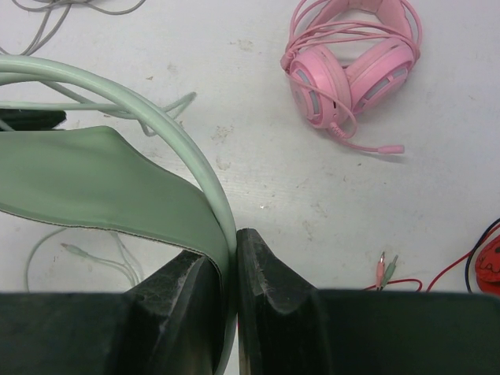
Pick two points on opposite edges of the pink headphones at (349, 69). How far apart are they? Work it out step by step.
Physical size ≈ 15.4 cm
Edges: (282, 58), (405, 79)
Apparent size = √((405 - 282)² + (79 - 58)²) = 125 px
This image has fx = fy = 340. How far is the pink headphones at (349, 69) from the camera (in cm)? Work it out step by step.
Depth = focal length · physical size / apparent size = 340 · 15.4 / 125 = 41.9 cm
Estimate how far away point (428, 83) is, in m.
0.478
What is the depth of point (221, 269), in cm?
10.9
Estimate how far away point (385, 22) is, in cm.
48.4
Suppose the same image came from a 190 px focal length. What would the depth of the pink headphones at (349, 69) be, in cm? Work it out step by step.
Depth = focal length · physical size / apparent size = 190 · 15.4 / 125 = 23.4 cm
